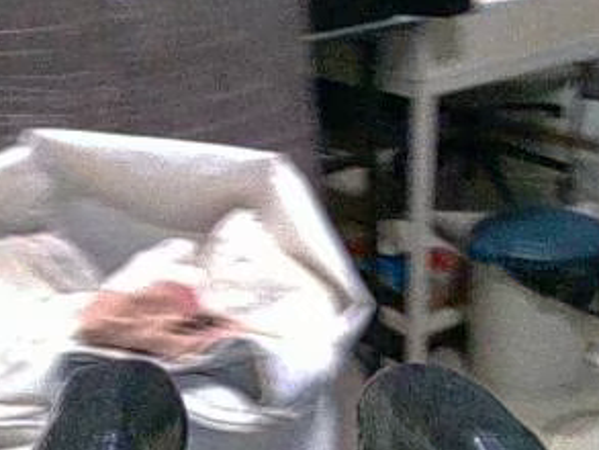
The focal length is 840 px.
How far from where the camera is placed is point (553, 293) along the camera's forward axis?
1.372 metres

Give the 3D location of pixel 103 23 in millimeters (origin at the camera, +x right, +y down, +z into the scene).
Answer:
(-179, -181, 761)

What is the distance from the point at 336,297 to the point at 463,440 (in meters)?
0.408

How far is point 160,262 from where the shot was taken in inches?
21.67

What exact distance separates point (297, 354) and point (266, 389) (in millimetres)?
35

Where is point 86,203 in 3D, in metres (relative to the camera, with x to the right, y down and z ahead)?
(-0.158, -0.016, 0.611)

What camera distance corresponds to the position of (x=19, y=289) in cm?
55.8

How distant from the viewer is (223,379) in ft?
1.245

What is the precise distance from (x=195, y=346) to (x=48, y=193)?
273 mm

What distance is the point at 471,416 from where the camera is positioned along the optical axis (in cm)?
8.3

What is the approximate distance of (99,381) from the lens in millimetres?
87

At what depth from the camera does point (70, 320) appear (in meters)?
0.415

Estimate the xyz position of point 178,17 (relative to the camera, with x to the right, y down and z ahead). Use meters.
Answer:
(-0.109, -0.183, 0.757)

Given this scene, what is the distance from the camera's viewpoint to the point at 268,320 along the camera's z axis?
0.449m

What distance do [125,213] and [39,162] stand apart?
0.073 m

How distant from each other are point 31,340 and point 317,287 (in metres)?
0.172

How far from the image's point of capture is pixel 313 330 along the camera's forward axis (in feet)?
1.459
